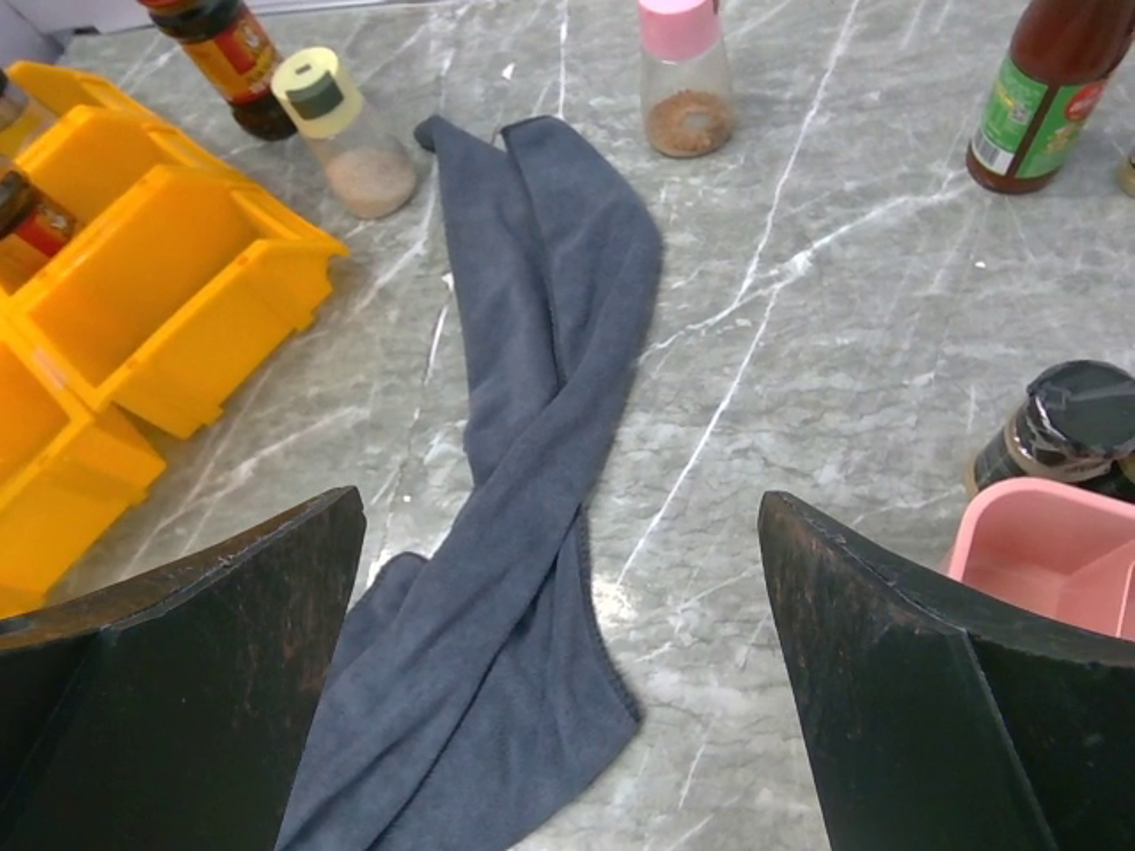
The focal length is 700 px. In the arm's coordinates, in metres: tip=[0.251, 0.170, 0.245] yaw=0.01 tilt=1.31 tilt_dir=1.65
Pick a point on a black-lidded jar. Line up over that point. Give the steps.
Black-lidded jar: at (1072, 426)
Going straight down, the gripper lands at: (680, 643)
Offset right in the picture ≈ 0.162 m
Offset up in the picture ≈ 0.063 m
Picture right, in the arm's axes = (cos(yaw), sin(yaw)) = (cos(0.01), sin(0.01)) = (1.000, 0.010)
Picture up, in the arm's axes = (-sin(yaw), cos(yaw)) = (-0.010, 1.000)
Move = offset right × picture right + offset up × picture up = 0.162 × (1.000, 0.010) + 0.063 × (-0.010, 1.000) = (0.161, 0.065) m
Goal = tip + move = (0.251, 0.170) + (0.161, 0.065) = (0.412, 0.235) m
Length of the move = √(0.161² + 0.065²) = 0.174 m
Lined up to begin with (within 0.02 m)? 0.174 ≥ 0.02, so no
